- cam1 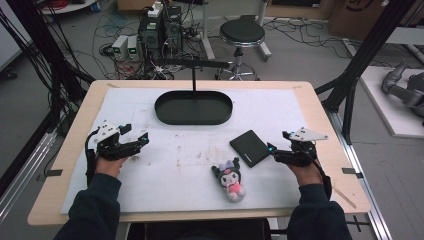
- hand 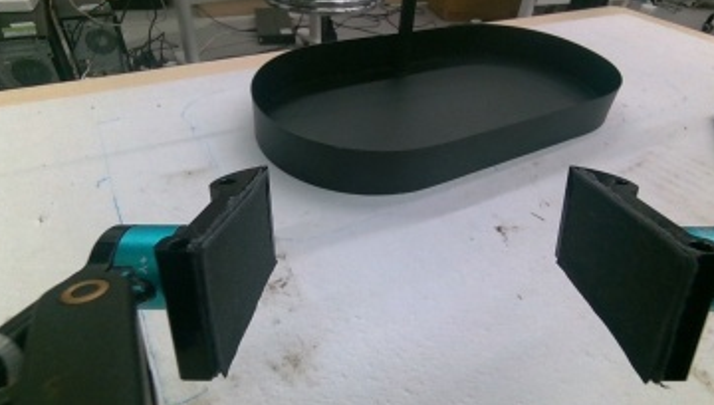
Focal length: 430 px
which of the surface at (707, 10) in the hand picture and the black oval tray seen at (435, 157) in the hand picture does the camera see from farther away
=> surface at (707, 10) in the hand picture
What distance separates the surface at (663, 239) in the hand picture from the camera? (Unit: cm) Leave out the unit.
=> 7.1
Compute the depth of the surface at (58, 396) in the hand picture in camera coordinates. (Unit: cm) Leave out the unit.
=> 4.7
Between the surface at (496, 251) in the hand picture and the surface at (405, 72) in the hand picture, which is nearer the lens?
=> surface at (496, 251) in the hand picture
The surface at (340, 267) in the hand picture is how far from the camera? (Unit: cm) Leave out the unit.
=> 20.6
